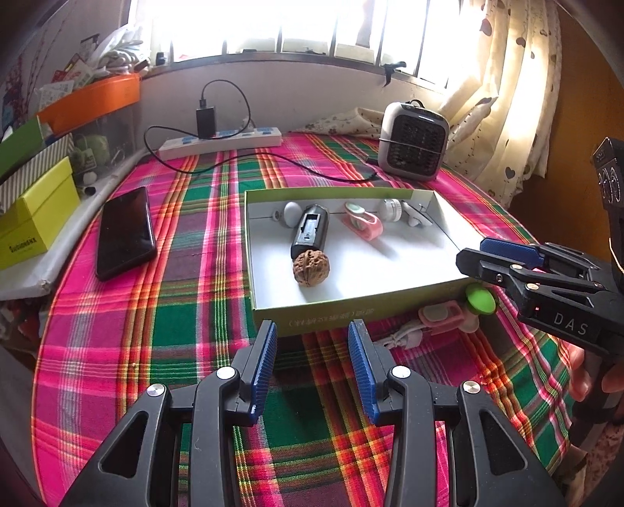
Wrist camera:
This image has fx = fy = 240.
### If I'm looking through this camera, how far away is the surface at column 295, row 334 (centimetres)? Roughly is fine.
16 cm

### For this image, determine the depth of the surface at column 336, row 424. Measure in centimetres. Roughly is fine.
12 cm

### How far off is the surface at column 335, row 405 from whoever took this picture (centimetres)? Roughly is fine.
13 cm

